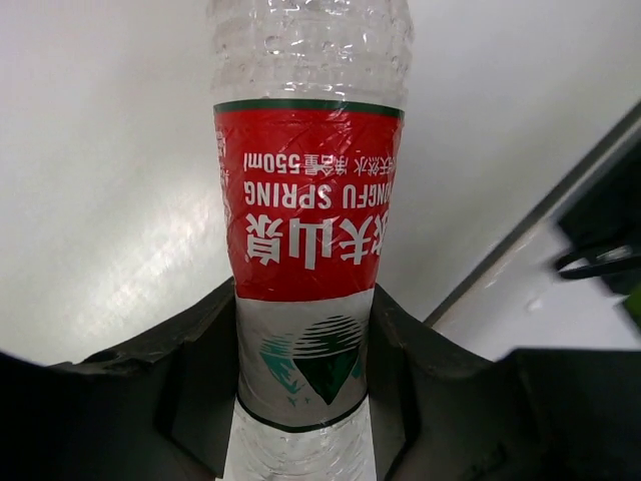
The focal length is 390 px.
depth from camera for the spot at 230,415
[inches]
5

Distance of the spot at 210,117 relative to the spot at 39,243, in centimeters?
12

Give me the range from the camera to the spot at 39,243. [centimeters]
21

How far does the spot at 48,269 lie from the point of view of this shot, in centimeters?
22

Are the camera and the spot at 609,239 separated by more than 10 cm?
Yes

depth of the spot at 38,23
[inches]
8

